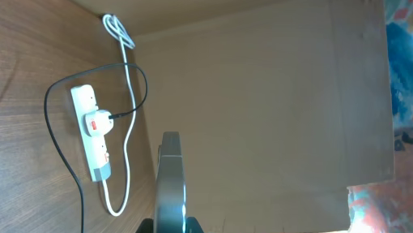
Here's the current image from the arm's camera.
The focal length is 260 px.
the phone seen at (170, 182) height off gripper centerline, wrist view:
0.026 meters up
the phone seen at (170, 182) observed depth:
0.078 meters
